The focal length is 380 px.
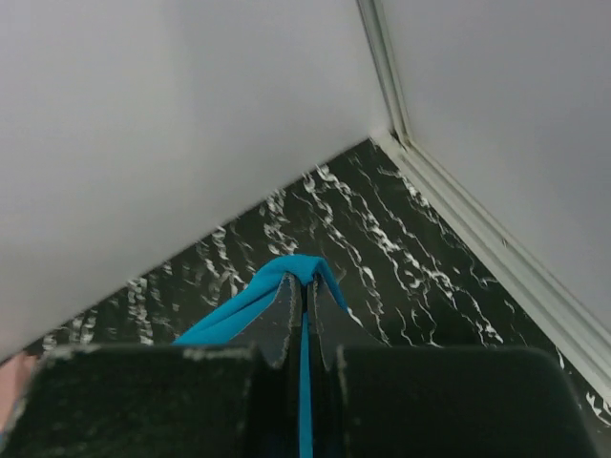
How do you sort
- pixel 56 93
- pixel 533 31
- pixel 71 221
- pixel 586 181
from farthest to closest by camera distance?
pixel 71 221
pixel 56 93
pixel 586 181
pixel 533 31

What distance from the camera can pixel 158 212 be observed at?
2.370 feet

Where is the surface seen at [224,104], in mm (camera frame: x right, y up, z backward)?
(-141, 215, -622)

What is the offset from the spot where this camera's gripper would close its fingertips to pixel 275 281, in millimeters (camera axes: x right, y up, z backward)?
(-12, 0, -3)

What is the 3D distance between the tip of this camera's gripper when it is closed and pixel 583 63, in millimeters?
304

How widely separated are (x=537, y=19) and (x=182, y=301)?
68.4cm

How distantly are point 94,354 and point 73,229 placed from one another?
0.76 metres

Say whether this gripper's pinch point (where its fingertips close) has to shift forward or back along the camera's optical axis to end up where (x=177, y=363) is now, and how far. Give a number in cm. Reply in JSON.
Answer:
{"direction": "back", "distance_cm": 11.6}

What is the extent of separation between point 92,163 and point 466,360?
694 mm

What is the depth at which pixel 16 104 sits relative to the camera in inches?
20.14

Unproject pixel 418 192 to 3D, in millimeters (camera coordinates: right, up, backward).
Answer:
(191, 72, -655)

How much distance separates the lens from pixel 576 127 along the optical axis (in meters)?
0.34

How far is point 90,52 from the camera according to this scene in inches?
19.76

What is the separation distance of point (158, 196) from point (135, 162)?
8.2 centimetres

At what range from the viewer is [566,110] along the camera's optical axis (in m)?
0.33

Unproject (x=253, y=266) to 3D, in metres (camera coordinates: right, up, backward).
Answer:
(-0.105, -0.063, -0.708)

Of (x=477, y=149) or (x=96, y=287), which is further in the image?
(x=96, y=287)

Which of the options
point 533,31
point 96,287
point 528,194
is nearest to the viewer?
point 533,31

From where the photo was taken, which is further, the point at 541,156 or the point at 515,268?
the point at 515,268

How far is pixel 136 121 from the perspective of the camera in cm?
58.8

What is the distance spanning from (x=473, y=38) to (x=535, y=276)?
0.32 meters

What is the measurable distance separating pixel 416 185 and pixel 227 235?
0.39m

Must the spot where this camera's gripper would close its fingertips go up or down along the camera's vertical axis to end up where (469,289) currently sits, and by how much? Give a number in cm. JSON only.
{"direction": "down", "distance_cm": 6.1}

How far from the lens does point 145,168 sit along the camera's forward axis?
64.8cm

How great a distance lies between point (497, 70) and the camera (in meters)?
0.40

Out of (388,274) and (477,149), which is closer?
(477,149)

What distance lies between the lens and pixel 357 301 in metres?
0.59
